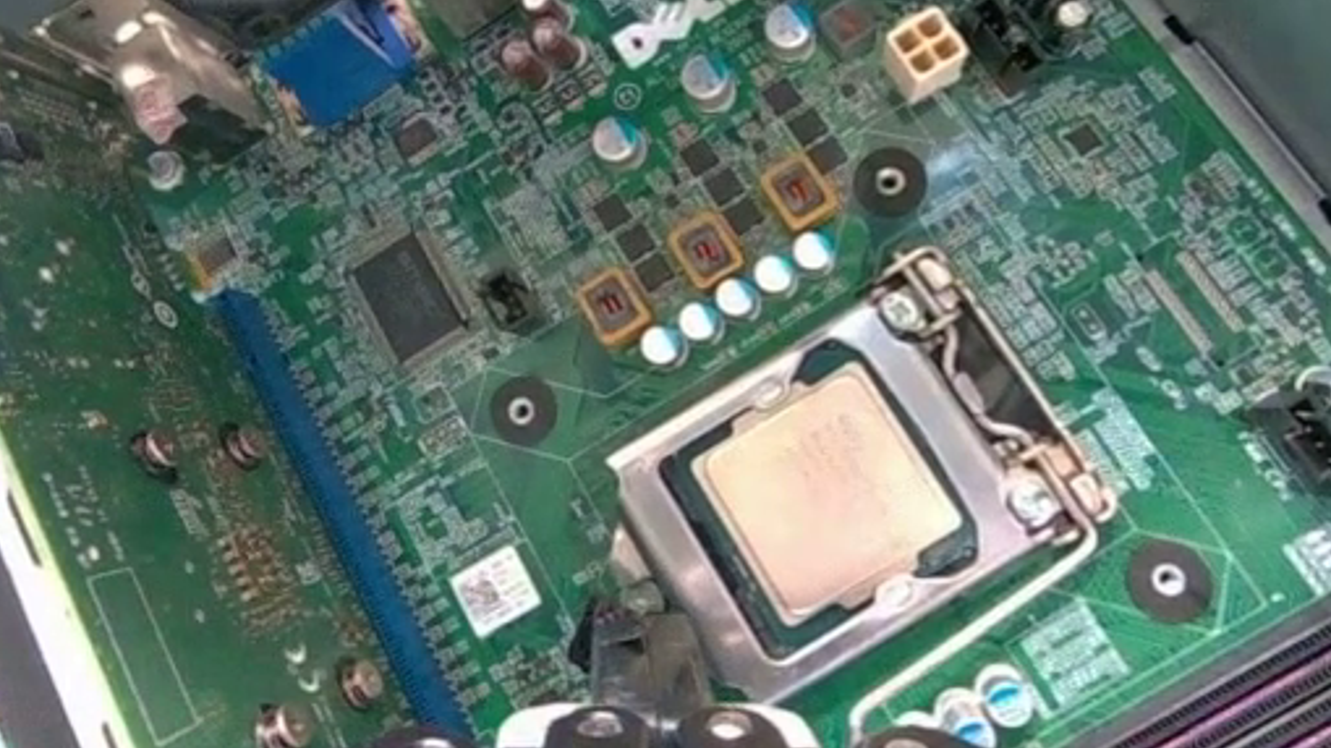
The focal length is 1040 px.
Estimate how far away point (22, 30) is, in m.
0.17
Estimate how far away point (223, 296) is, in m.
0.20
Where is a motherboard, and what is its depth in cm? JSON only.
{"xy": [811, 289], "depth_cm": 17.9}
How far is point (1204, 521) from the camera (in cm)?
16.2
